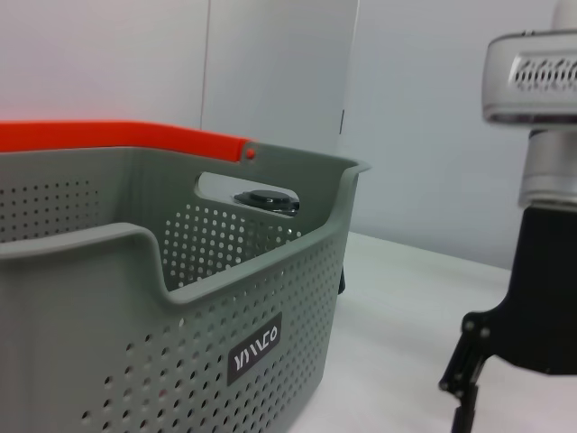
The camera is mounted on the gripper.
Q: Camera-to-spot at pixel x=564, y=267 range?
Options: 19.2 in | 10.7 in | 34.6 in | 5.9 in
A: 10.7 in
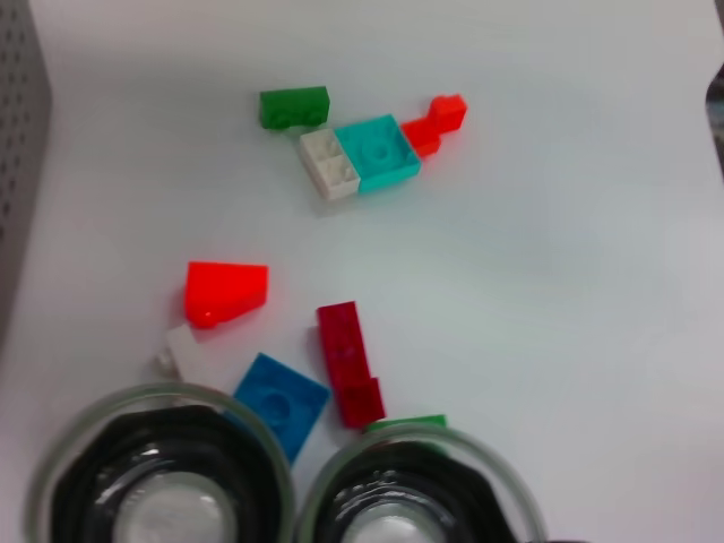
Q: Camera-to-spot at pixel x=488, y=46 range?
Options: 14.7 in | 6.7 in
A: 14.7 in
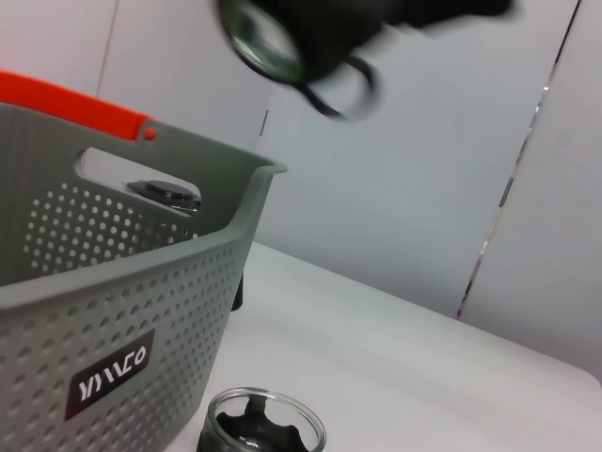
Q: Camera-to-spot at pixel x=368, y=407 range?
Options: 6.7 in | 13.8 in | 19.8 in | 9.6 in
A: 19.8 in
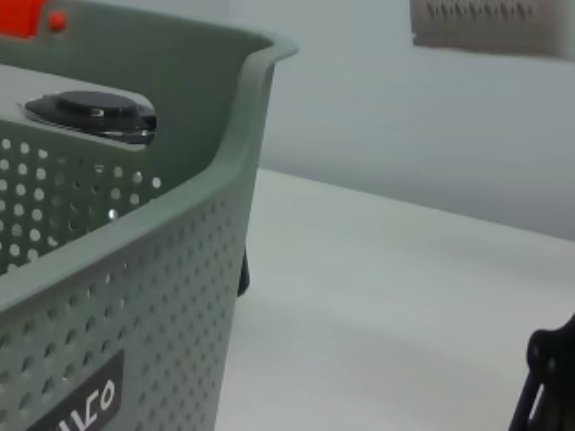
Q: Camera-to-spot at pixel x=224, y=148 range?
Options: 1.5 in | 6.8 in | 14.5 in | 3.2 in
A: 14.5 in
